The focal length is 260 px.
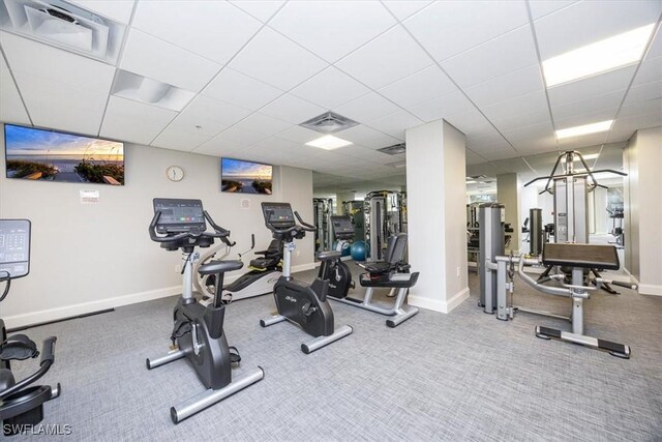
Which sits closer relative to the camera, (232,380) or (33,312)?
(232,380)

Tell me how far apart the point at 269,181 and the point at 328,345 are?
4.08 meters

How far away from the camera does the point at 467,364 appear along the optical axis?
2254mm

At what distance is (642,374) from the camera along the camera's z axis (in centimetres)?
206

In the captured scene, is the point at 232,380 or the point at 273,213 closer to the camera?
the point at 232,380

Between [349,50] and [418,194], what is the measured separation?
2.23 meters

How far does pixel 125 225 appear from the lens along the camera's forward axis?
13.7 feet

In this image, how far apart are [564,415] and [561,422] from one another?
0.09 m

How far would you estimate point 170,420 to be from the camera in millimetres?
1696

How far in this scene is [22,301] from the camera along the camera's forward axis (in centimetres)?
335

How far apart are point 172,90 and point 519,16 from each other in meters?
3.12

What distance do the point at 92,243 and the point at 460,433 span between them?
497 cm

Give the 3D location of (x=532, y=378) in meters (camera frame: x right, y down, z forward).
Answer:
(1.56, 1.22, 2.04)

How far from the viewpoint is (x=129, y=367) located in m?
2.31

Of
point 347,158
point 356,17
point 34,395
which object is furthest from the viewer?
point 347,158

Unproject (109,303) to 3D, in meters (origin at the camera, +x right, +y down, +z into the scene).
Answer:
(-3.32, 1.24, 3.94)

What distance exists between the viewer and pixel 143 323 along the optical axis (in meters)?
3.32

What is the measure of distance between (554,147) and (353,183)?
5.47 metres

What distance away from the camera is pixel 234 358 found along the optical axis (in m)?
2.23

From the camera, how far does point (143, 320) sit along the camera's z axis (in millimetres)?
3424

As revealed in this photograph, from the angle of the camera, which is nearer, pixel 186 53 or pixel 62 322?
pixel 186 53

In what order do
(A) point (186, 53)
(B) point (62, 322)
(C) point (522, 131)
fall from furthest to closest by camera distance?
(C) point (522, 131) → (B) point (62, 322) → (A) point (186, 53)

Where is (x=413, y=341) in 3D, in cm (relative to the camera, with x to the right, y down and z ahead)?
(84, 123, 270)
